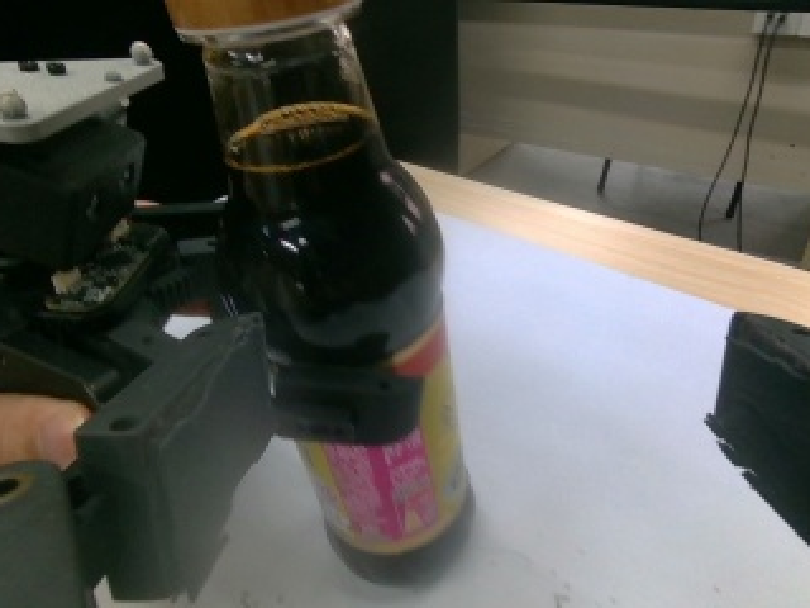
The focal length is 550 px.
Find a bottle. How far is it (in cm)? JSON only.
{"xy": [330, 244], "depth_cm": 13.4}
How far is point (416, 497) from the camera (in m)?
0.193
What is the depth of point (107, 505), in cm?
6.3
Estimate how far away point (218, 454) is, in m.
0.075
